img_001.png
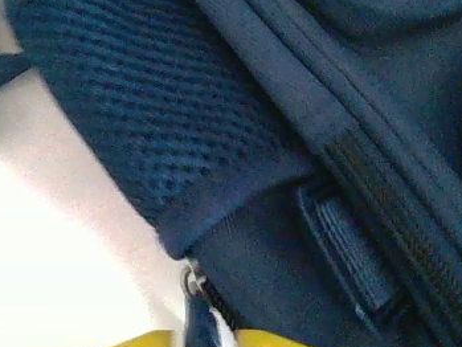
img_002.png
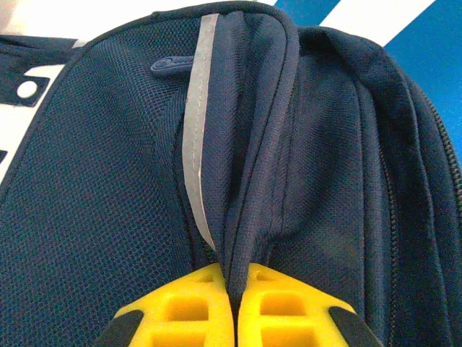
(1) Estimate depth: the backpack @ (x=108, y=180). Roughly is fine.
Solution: approx. 12 cm
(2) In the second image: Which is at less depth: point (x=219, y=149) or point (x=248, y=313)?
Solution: point (x=248, y=313)
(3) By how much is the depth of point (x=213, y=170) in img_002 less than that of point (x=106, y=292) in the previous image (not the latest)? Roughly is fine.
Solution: 8 cm
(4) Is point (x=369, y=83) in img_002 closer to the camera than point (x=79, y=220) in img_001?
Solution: yes
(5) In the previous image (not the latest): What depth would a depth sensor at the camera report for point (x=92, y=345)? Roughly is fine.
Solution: approx. 17 cm
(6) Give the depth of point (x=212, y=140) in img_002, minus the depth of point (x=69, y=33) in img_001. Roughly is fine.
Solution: -2 cm
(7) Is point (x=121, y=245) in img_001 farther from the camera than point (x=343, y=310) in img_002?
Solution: yes
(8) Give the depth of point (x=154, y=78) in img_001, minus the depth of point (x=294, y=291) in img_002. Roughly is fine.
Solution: 5 cm
